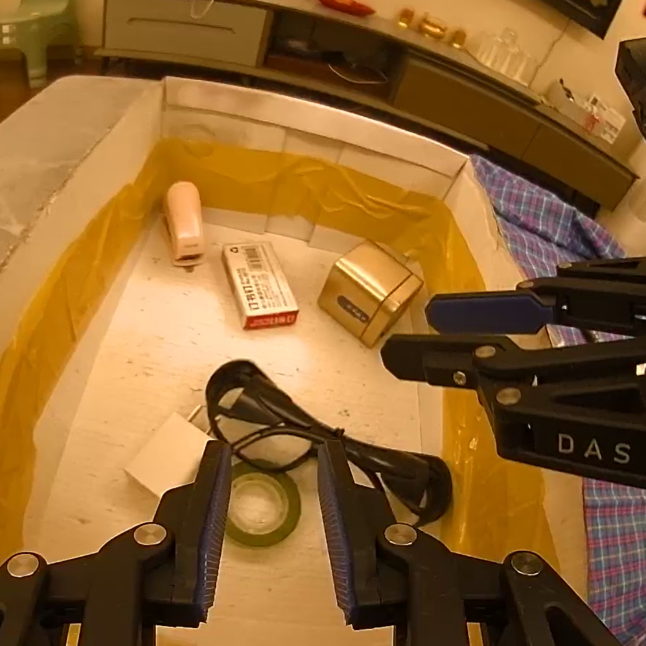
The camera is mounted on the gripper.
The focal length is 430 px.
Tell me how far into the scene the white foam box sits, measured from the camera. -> Maybe 30.1 centimetres.
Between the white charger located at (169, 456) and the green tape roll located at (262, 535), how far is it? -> approx 6.2 centimetres
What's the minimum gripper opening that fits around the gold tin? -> Something like 5.7 centimetres.
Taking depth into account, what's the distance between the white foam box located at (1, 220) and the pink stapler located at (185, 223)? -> The distance is about 17.4 centimetres.
